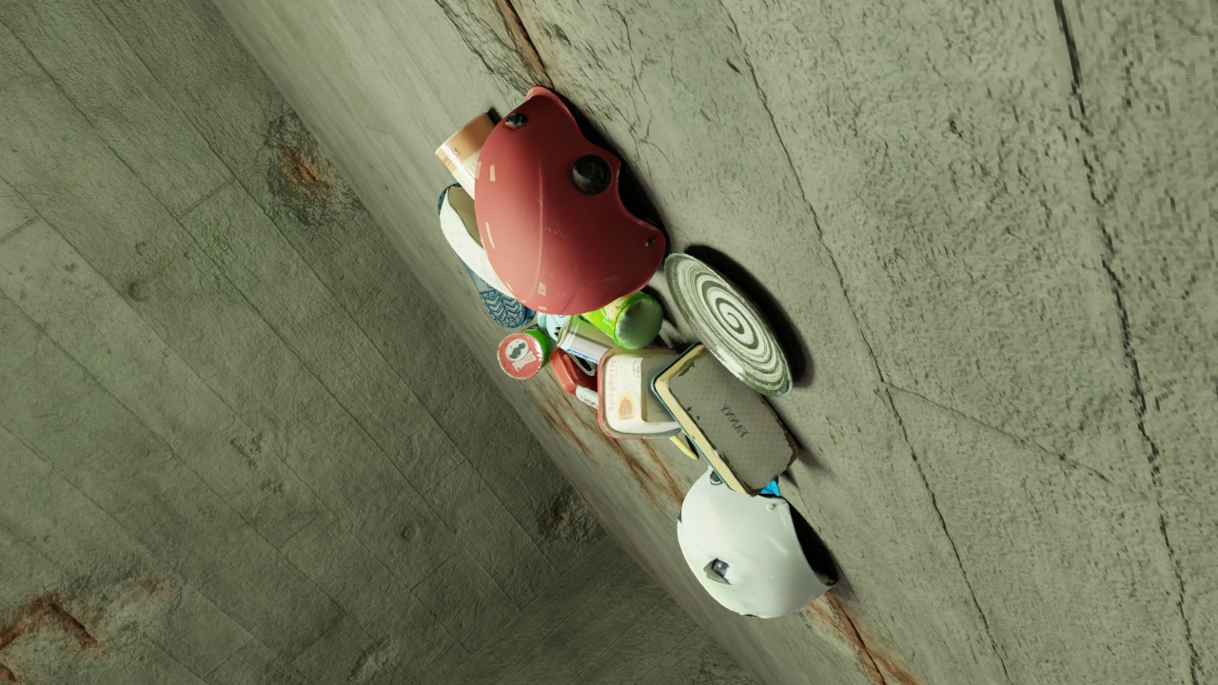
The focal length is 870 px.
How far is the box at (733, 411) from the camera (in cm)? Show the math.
Edge pixels: (678, 359), (776, 478)
Real span across the view ≈ 17.4 cm
Span in the image = √((776 - 678)² + (478 - 359)²) = 154 px
Depth = focal length · real span / span in the image = 870 · 17.4 / 154 = 98.3 cm
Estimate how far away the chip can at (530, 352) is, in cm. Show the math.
Edge pixels: (504, 371), (546, 331)
Real span across the view ≈ 9.4 cm
Span in the image = √((546 - 504)² + (371 - 331)²) = 58 px
Depth = focal length · real span / span in the image = 870 · 9.4 / 58 = 141.0 cm
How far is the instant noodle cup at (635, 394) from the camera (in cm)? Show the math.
Edge pixels: (640, 348), (640, 438)
Real span across the view ≈ 10.9 cm
Span in the image = 438 - 348 = 90 px
Depth = focal length · real span / span in the image = 870 · 10.9 / 90 = 105.4 cm
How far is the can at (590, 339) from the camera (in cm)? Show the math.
Edge pixels: (563, 319), (608, 350)
Real span across the view ≈ 7.2 cm
Span in the image = √((608 - 563)² + (350 - 319)²) = 55 px
Depth = focal length · real span / span in the image = 870 · 7.2 / 55 = 113.9 cm
